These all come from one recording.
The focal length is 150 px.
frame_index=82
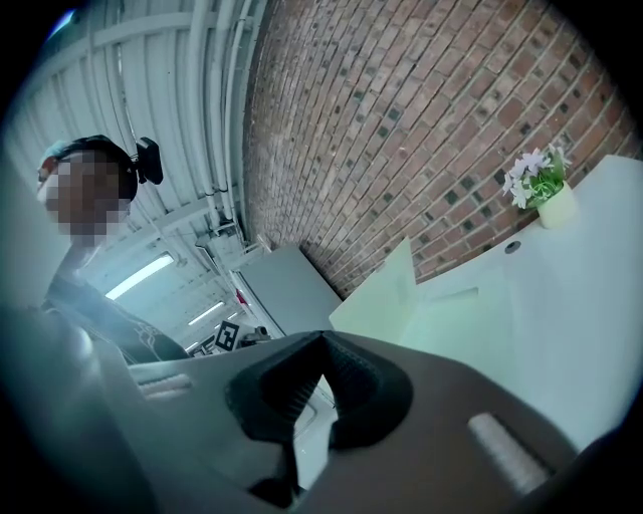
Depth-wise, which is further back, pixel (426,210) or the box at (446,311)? Pixel (426,210)
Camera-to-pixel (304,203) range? 100.1 cm
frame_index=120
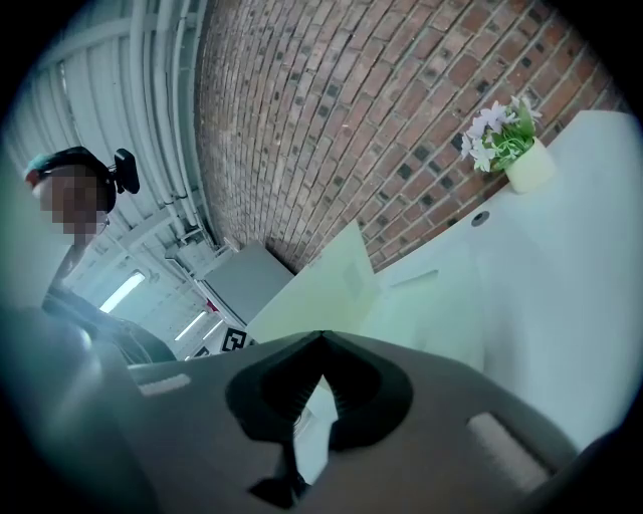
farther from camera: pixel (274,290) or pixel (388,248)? Pixel (274,290)
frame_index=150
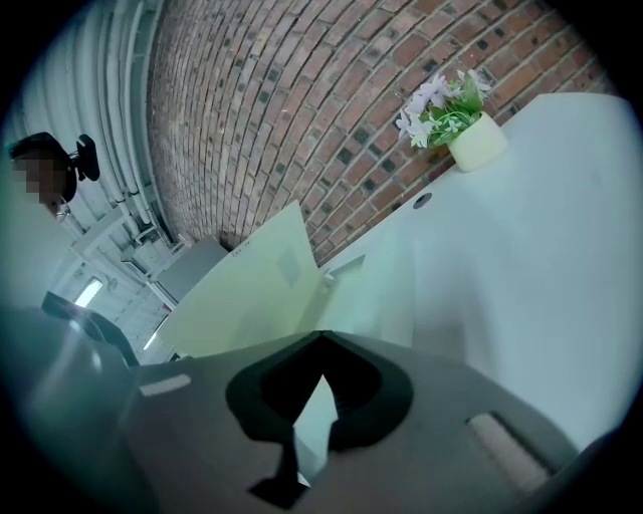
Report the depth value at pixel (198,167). 65.8 cm
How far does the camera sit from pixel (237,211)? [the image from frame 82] 217.0 cm
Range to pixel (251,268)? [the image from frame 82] 101.6 cm
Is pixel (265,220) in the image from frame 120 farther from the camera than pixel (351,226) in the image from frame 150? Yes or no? Yes
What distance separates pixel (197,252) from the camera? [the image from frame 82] 229.2 cm
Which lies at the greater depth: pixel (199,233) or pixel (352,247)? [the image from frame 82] Pixel (199,233)
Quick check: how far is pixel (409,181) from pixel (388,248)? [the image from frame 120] 28.9 cm
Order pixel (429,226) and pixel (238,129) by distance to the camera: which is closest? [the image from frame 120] Pixel (429,226)
